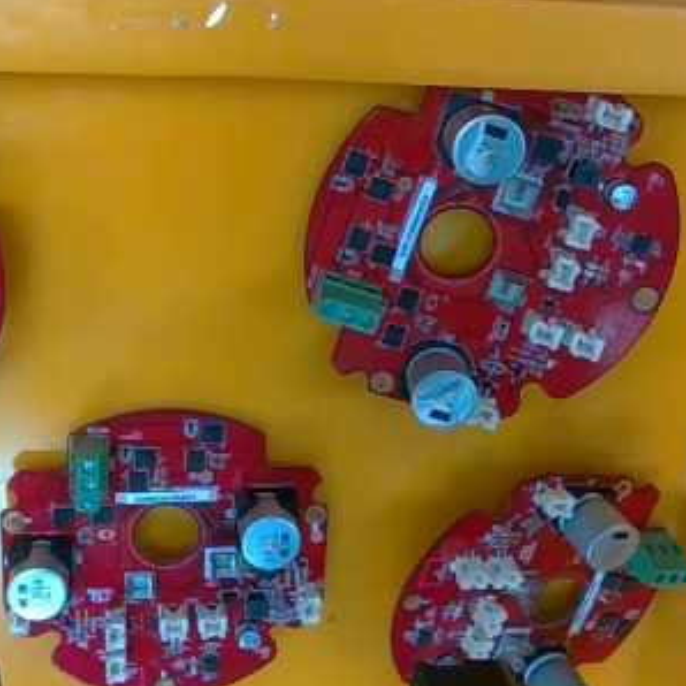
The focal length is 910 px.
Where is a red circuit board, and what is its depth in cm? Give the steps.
Position in the image: (212, 468)
Edges: (3, 555), (325, 555)
Span in the image = 325 - 3 = 322 px
Real span ~ 9.1 cm
Depth = focal length * real span / span in the image = 910 * 9.1 / 322 = 25.7 cm
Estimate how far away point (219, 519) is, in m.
0.254
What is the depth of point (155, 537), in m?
0.258
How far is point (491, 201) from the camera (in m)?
0.222
